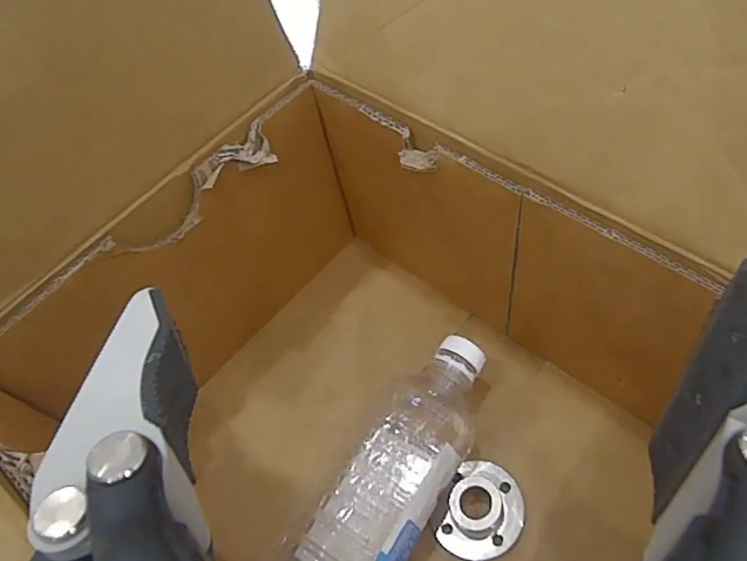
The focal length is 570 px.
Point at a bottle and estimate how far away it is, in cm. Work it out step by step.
Position in the image: (384, 507)
Opposite edges: (355, 452), (438, 498)
Size in the image = √((438 − 355)² + (498 − 452)²) = 95 px
Actual size ≈ 5.4 cm
Depth = focal length × actual size / size in the image = 570 × 5.4 / 95 = 32.4 cm
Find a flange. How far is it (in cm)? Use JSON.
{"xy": [481, 511], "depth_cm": 33.1}
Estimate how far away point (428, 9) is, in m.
0.266
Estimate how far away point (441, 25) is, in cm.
26.4
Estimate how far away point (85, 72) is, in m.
0.239
